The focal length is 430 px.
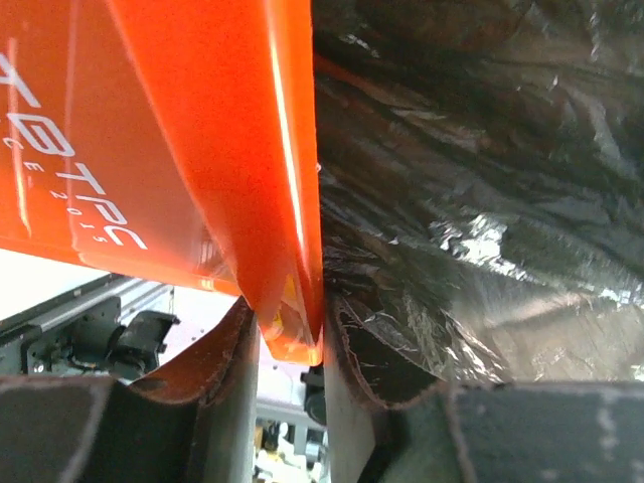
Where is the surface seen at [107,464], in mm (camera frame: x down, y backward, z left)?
(16, -29, 15)

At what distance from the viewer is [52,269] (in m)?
0.539

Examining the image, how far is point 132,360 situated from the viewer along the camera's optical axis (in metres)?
0.550

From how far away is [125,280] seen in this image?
719 millimetres

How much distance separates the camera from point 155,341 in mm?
558

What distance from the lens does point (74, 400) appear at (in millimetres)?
31

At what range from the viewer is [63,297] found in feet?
1.875

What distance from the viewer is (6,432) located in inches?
1.17

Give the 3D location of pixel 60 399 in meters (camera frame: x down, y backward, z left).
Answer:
(0.012, -0.031, 0.020)

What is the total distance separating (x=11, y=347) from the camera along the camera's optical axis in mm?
478

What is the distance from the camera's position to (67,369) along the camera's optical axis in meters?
0.574

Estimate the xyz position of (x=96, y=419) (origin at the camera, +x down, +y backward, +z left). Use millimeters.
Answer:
(13, -31, 17)
